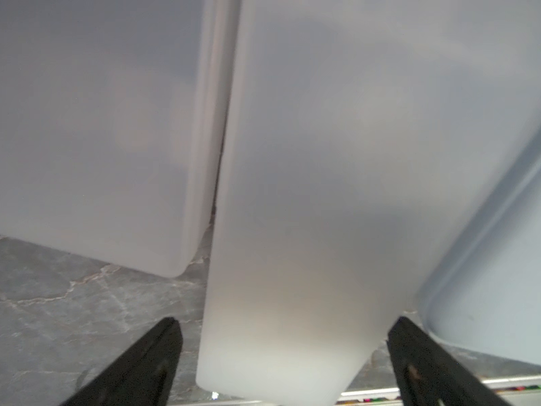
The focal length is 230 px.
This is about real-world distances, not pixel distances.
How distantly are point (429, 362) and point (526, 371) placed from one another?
12.6cm

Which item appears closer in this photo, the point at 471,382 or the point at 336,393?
the point at 471,382

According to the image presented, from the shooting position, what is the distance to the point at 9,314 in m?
0.144

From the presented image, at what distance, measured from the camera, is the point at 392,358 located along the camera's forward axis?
3.66 inches

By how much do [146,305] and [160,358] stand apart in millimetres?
53

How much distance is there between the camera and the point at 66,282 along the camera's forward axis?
0.125 meters

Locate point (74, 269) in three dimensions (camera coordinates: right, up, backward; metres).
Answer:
(-0.099, -0.031, -0.120)

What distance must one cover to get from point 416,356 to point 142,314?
0.134 m

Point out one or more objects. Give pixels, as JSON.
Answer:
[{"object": "larger white case", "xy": [533, 299]}, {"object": "frosted pencil case", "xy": [304, 210]}]

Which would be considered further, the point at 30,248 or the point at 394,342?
the point at 30,248

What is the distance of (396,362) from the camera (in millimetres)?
89

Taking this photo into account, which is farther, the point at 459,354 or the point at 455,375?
the point at 459,354

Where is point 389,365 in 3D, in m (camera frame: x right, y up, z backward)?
(0.072, -0.092, -0.135)

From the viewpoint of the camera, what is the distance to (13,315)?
0.144 meters

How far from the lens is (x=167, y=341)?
0.292ft

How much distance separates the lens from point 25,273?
0.409 ft

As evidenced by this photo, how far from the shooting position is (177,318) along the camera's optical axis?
5.18 inches

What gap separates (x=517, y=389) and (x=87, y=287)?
10.34 inches
